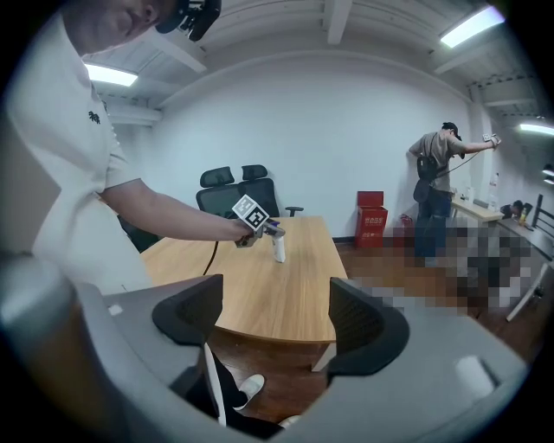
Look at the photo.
1. What depth does the camera see the bottle seen at (277, 247) at in metres?
0.48
2. Farther one, the spot at (325, 197) or the spot at (238, 268)?
spot at (325, 197)
3. How much distance separates the camera from the spot at (303, 229) in metres?
0.75
4. camera distance: the spot at (179, 165) less than the spot at (322, 105)? True or false?
false
5. What's the distance to the spot at (281, 208) from the camera position in metres?
1.61
6. The spot at (303, 229) from the bottle seen at (277, 247), distance in metres?
0.31
7. What's the camera depth reading for the spot at (291, 147) in metres?
1.33
